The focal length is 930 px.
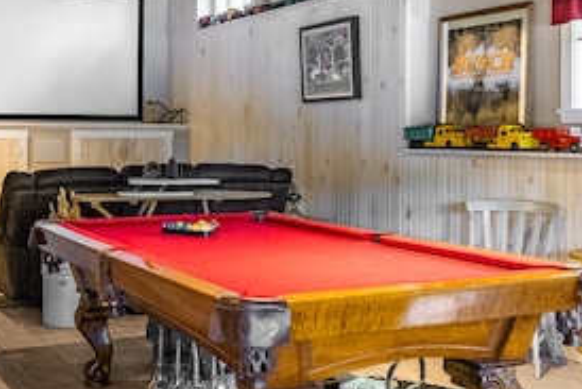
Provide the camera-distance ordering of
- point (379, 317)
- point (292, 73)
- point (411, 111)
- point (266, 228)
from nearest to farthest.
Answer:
1. point (379, 317)
2. point (266, 228)
3. point (411, 111)
4. point (292, 73)

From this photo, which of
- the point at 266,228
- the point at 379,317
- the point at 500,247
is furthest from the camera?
the point at 500,247

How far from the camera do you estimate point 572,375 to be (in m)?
4.73

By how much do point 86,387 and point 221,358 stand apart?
1906 millimetres

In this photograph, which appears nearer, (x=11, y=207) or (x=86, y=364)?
(x=86, y=364)

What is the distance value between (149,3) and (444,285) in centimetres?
863

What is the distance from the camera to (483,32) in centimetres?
588

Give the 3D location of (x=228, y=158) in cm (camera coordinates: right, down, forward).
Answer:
(-64, -37, 937)

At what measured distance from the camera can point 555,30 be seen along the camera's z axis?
540 centimetres

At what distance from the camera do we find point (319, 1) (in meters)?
7.29

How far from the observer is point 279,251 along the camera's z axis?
11.5 feet

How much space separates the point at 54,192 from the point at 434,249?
3368 millimetres

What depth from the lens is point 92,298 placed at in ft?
14.1

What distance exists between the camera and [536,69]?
18.2 feet

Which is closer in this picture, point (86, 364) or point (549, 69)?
point (86, 364)

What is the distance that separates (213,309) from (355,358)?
0.50 metres

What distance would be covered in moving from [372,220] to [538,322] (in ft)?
12.4

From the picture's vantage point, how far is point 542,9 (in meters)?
5.49

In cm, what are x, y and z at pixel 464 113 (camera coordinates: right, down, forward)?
(112, -53, 607)

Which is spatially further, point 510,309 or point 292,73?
point 292,73

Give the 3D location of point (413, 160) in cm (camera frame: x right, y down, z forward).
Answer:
(82, -23, 631)

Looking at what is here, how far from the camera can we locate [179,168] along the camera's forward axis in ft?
22.8

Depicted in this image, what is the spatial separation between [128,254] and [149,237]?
71cm
